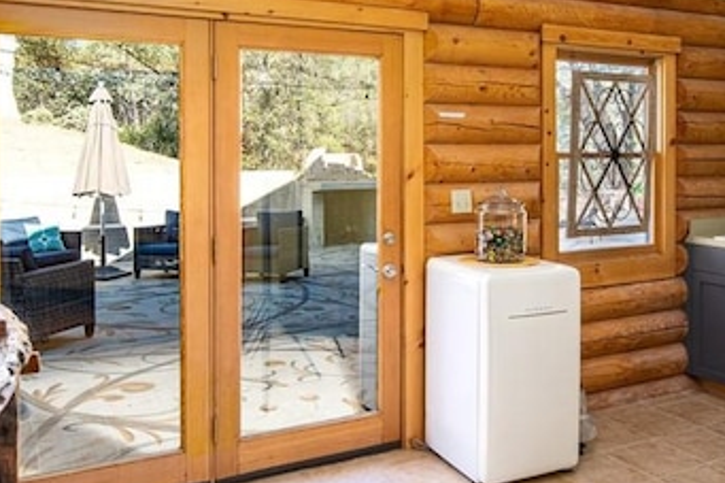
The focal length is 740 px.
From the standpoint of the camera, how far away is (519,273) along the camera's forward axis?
3.46 metres

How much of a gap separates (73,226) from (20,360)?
1.92 m

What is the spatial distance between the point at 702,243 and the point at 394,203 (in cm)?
220

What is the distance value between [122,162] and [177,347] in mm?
882

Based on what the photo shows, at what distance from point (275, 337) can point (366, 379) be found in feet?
1.86

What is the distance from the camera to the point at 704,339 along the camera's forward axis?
471cm

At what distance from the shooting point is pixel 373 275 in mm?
3946

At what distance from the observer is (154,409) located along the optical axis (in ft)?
11.6

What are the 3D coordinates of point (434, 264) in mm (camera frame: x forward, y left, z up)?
(3854, -382, -119)

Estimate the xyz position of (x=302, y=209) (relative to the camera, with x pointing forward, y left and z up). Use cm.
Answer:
(376, 29, 16)

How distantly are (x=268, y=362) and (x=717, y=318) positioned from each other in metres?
2.86

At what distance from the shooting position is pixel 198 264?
11.5 feet

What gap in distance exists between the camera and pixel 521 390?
3483 millimetres

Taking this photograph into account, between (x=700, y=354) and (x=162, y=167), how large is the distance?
11.7ft

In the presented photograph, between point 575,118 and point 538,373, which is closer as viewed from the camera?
point 538,373

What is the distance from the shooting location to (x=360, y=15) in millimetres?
3671

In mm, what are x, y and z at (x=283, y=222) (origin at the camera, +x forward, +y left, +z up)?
(3706, 380, 98)

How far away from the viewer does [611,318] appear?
461 centimetres

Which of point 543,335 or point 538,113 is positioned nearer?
point 543,335

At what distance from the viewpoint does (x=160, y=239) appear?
137 inches
